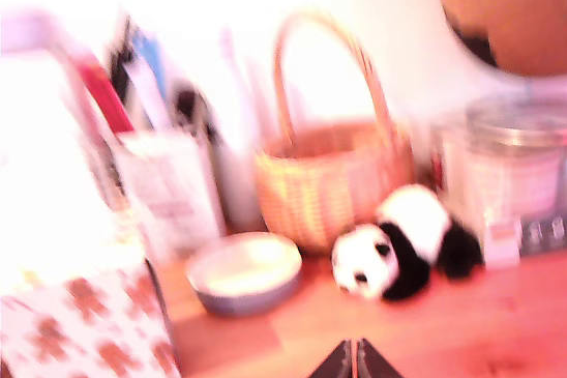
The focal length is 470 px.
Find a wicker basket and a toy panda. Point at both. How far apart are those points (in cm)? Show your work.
Wicker basket: at (325, 178), depth ≈ 50.9 cm
Toy panda: at (385, 259), depth ≈ 46.8 cm
Difference across the image ≈ 10.7 cm
Depth difference = 50.9 − 46.8 = 4.1 cm
Total distance = √(difference across the image² + depth difference²) = √(10.7² + 4.1²) = 11.5 cm
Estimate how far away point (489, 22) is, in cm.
46.3
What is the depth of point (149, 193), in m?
0.536
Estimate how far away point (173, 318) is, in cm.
47.8
